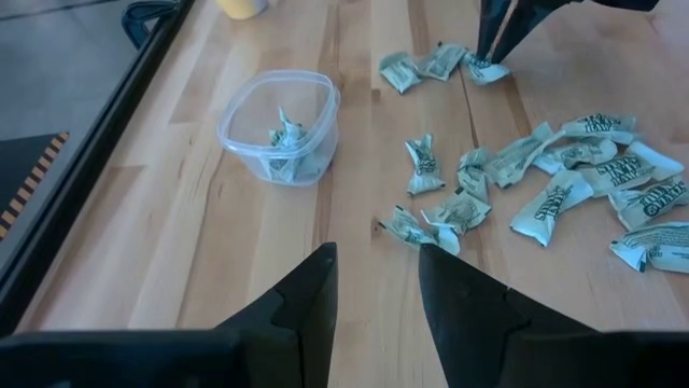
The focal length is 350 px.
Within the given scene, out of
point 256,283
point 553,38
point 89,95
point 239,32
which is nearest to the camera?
point 256,283

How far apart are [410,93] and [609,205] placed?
18.3cm

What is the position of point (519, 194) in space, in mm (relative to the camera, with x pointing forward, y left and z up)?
(249, -123, 2)

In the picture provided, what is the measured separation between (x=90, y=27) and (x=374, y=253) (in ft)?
11.107

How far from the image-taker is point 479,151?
26.1 centimetres

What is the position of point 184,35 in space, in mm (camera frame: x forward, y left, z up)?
(471, 222, 221)

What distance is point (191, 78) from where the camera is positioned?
0.411m

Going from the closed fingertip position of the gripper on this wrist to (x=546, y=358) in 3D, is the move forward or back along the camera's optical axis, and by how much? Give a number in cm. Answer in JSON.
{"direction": "back", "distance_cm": 6.1}

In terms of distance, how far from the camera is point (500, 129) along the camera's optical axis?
28.5 cm

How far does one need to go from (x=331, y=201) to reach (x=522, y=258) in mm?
141

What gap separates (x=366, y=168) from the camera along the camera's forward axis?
28.8 cm

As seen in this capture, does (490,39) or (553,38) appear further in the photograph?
(553,38)

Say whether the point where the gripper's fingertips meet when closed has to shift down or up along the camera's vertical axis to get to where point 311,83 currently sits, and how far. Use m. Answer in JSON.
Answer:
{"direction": "up", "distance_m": 0.111}

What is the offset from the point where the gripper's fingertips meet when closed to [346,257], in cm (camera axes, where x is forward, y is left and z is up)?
(13.7, 1.1, -2.3)

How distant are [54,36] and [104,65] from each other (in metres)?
0.838

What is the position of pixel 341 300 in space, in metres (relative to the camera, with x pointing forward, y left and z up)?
(0.230, 0.004, -0.067)

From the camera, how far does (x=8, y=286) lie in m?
0.264

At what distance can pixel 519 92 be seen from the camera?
30.4 centimetres

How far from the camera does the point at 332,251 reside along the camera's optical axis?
0.321 feet

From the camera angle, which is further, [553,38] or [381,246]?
[553,38]

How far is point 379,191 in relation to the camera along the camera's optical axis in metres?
0.273

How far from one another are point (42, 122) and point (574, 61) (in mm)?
2673

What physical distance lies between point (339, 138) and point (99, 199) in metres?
0.232

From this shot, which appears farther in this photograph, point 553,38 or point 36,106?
point 36,106

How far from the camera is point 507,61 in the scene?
32.9 centimetres

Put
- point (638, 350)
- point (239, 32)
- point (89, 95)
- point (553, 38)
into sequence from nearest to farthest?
point (638, 350) < point (553, 38) < point (239, 32) < point (89, 95)

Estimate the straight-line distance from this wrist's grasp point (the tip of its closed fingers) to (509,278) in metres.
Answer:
0.146
